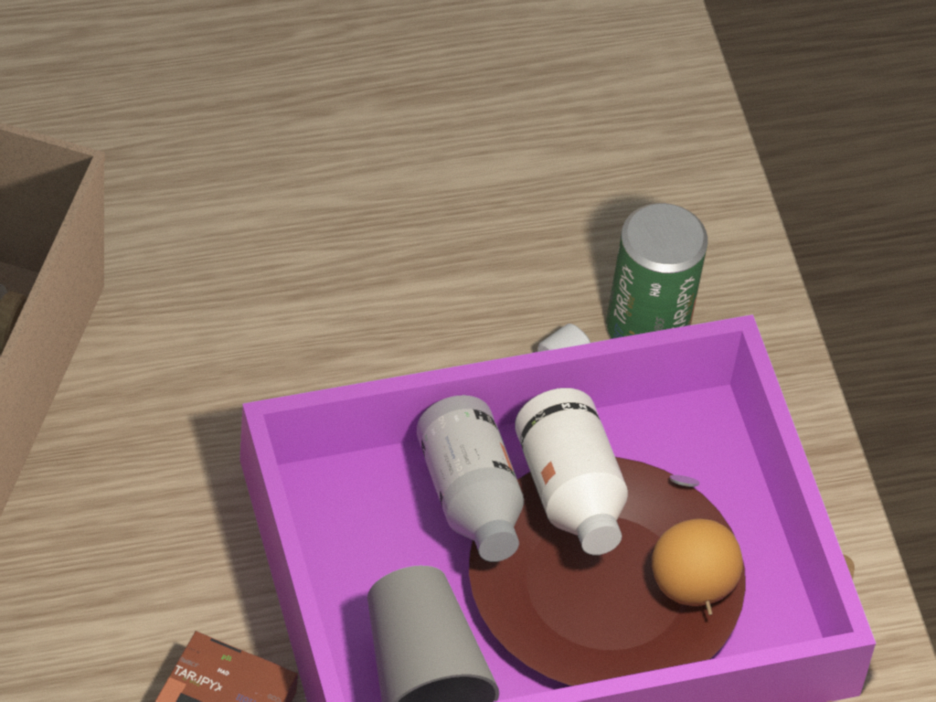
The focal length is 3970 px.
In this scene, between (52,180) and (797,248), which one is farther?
(797,248)

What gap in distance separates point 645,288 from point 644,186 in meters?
0.195

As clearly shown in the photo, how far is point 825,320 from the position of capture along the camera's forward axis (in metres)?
4.249

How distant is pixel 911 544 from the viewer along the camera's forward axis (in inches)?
161.04

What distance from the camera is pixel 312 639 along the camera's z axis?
283.7cm

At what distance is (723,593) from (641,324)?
24.6cm

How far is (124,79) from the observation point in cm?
321.8

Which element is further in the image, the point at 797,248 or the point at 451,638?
the point at 797,248

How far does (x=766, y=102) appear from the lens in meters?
4.418

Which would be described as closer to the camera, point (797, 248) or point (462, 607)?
point (462, 607)

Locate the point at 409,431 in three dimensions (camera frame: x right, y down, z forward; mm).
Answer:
(-45, 62, 3019)

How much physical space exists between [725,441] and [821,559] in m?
0.165

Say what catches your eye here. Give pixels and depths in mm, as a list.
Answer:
- plate [600,595]: 2958 mm
- bottle [573,466]: 2921 mm

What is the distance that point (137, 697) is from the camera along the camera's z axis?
288.5cm

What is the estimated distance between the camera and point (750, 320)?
3.032m

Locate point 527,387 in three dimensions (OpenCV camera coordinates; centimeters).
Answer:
(4.5, 2.7, 301.1)

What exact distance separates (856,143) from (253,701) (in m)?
1.712

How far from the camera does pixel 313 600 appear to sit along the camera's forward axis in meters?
2.856
